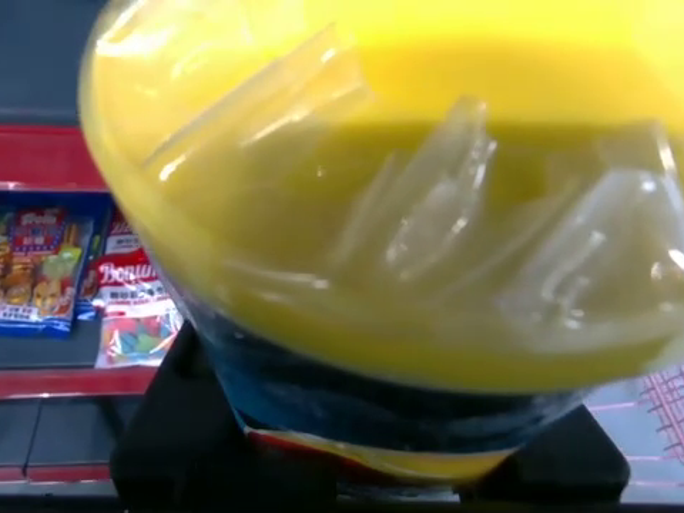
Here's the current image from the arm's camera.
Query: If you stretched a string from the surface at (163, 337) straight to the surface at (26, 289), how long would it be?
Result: About 19.6 centimeters
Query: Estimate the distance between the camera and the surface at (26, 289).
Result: About 60.2 centimeters
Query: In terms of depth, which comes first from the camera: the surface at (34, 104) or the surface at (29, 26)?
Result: The surface at (34, 104)
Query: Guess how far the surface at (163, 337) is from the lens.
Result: About 61.9 centimeters
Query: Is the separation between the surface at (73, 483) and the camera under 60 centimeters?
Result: Nope
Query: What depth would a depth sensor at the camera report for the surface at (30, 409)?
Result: About 89.5 centimeters
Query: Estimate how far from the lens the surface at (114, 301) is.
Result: About 61.5 centimeters
